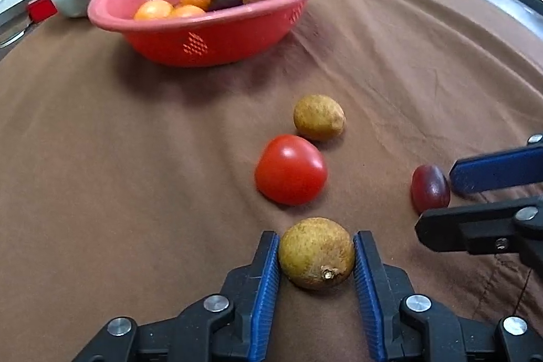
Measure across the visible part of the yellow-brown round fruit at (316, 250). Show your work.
True size ≈ 2.8 cm
Edge pixels: (316, 217), (316, 291)
Apparent size = 291 - 217 = 74 px
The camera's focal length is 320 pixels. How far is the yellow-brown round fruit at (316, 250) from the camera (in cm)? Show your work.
Distance from the camera = focal length × true size / apparent size = 320 × 2.8 / 74 = 12.1 cm
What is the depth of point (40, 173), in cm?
15.4
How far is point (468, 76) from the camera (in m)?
0.237
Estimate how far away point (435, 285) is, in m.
0.132
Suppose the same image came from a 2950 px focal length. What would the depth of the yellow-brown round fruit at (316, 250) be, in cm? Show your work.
Distance from the camera = focal length × true size / apparent size = 2950 × 2.8 / 74 = 111.6 cm
